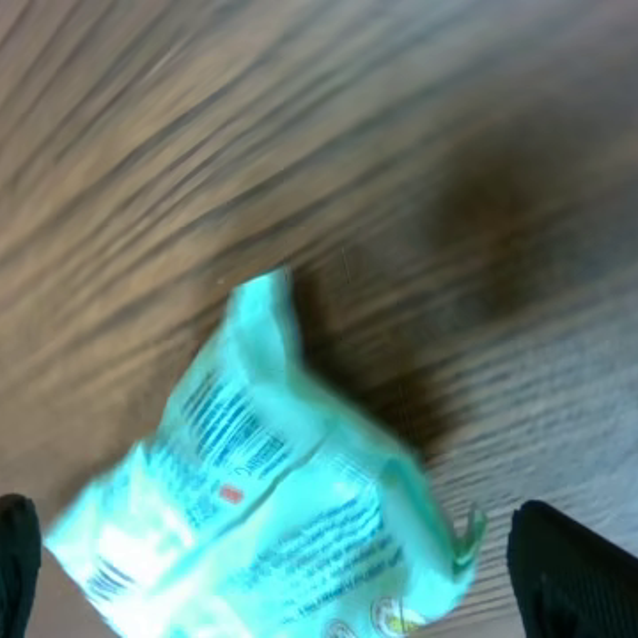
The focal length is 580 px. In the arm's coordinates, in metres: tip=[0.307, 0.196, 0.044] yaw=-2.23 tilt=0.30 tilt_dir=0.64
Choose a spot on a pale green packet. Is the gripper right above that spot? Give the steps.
Pale green packet: pixel (261, 529)
Where the gripper would land: (316, 438)
Offset right in the picture ~ -0.012 m
Offset up in the picture ~ -0.026 m
Picture right, in the arm's axes = (cos(yaw), sin(yaw)) = (cos(-2.23), sin(-2.23)) = (-0.612, -0.790)
Picture up, in the arm's axes = (-sin(yaw), cos(yaw)) = (0.790, -0.612)
Move = offset right * picture right + offset up * picture up = -0.012 * (-0.612, -0.790) + (-0.026) * (0.790, -0.612) = (-0.013, 0.025) m
Goal = tip + move = (0.307, 0.196) + (-0.013, 0.025) = (0.294, 0.221) m
Length of the move = sqrt((-0.013)**2 + 0.025**2) = 0.028 m
Lined up (within 0.02 m)? 0.028 >= 0.02, so no
